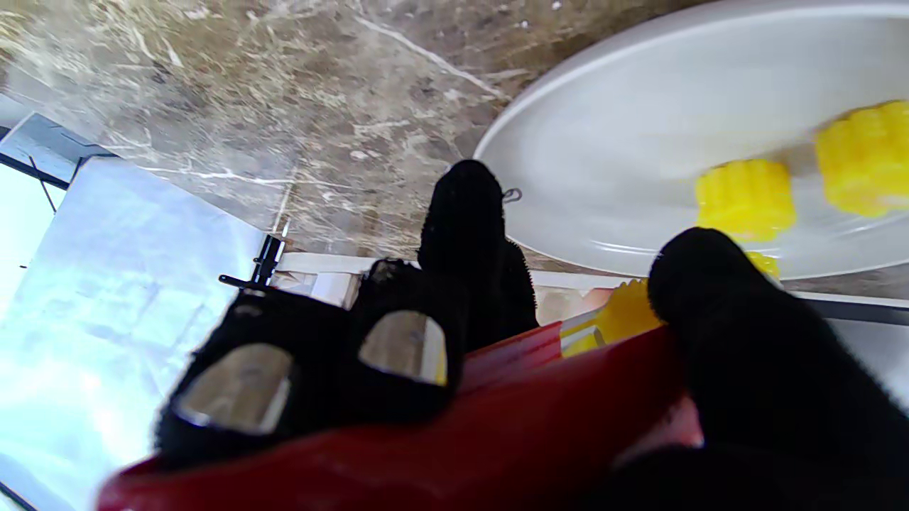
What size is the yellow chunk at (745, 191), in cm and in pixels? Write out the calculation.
Physical size: about 4.5 cm
Edges: (744, 161), (747, 241)
Size in the image = sqrt((747 - 744)^2 + (241 - 161)^2) = 80 px
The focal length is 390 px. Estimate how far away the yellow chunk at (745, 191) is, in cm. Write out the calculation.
Distance = focal length * physical size / size in the image = 390 * 4.5 / 80 = 21.9 cm
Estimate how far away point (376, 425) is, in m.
0.061
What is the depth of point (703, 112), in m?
0.186
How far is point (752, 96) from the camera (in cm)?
17.2
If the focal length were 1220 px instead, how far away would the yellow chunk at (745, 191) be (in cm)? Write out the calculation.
Distance = focal length * physical size / size in the image = 1220 * 4.5 / 80 = 68.6 cm
